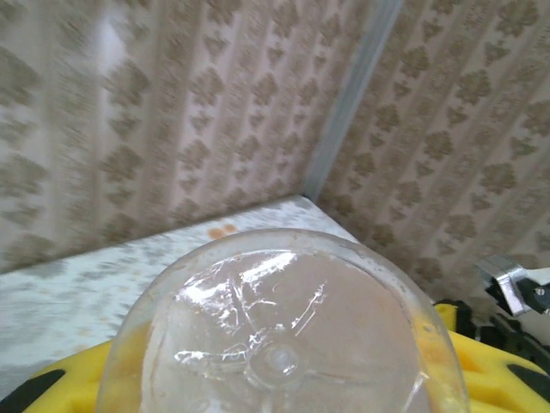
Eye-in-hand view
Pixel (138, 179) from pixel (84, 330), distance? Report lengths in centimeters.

Close to 25.7 centimeters.

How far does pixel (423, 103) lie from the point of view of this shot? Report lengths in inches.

Its depth is about 29.9 inches.

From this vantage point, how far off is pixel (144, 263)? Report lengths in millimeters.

That's 604 millimeters.

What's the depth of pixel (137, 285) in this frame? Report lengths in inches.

About 22.1 inches from the camera.

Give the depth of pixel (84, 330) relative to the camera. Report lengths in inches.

I'd say 18.6 inches.

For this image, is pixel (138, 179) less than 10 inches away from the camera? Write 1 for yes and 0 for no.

0

